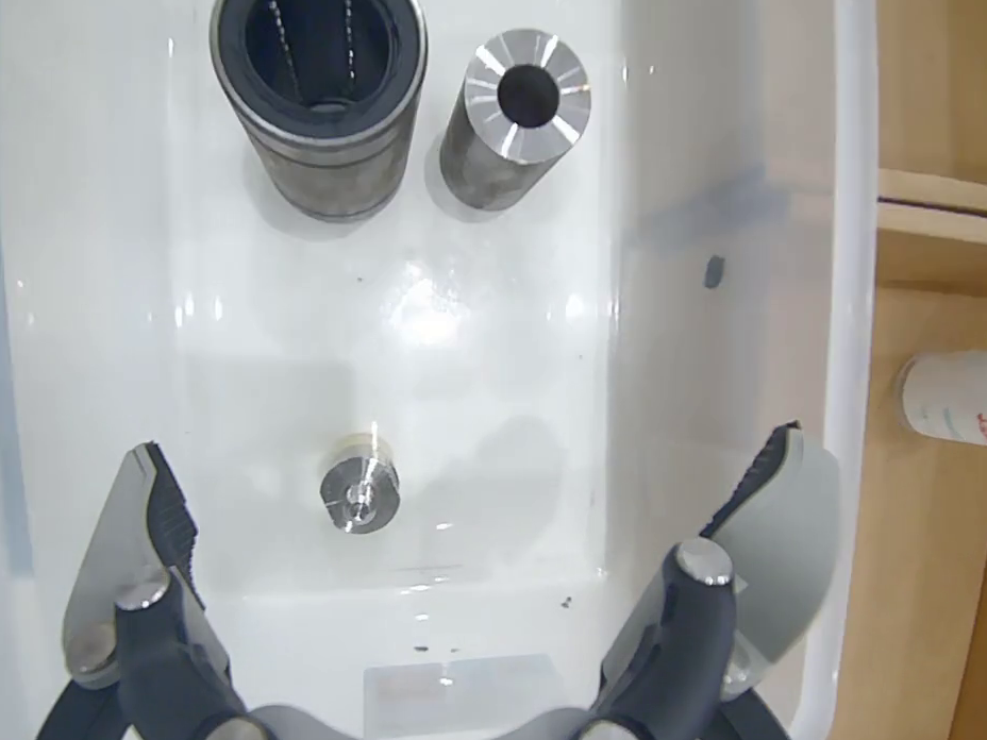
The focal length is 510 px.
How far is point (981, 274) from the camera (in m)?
0.19
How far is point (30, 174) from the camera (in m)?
0.17
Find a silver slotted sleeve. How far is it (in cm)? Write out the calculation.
Location: (517, 120)
Edges: (456, 101), (576, 142)
Apparent size = √((576 - 456)² + (142 - 101)²) = 127 px
Actual size ≈ 3.6 cm
Distance = focal length × actual size / apparent size = 510 × 3.6 / 127 = 14.5 cm
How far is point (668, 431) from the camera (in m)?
0.18
